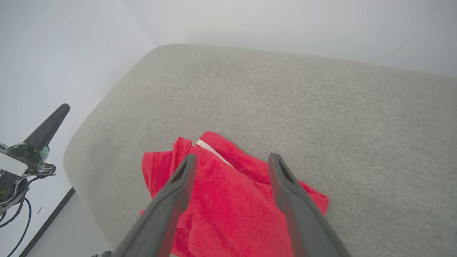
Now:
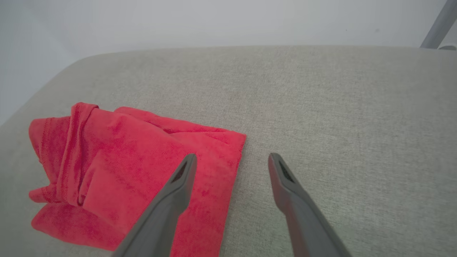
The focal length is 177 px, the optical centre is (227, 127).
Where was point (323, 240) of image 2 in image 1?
on the gripper
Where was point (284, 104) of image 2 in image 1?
[377, 166]
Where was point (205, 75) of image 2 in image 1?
[286, 104]
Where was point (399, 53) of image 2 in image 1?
out of view
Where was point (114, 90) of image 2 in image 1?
[194, 101]
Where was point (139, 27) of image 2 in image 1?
[212, 19]
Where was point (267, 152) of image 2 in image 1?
[347, 222]
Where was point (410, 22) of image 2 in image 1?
out of view
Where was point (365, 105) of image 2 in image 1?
out of view
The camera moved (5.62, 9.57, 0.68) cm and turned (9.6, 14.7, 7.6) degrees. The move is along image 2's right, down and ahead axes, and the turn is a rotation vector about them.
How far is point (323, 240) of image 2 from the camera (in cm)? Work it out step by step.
In image 1: it moves with the camera, so can't triangulate
Depth: about 5.8 cm
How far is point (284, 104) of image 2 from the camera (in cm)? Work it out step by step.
In image 1: (377, 166)
Lens distortion: small
With the camera's turn undone = (377, 166) rotated by (-9.6, -14.7, -7.6) degrees = (321, 174)
Disparity in y = 174 - 104 = 70 px
Pixels from centre = 174 - 127 = 47 px
Depth = (focal length * move down - pixels from centre * move ahead) / disparity = (177 * 9.57 - 47 * 0.68) / 70 = (1693.89 - 31.96) / 70 = 1661.93 / 70 = 23.7 cm
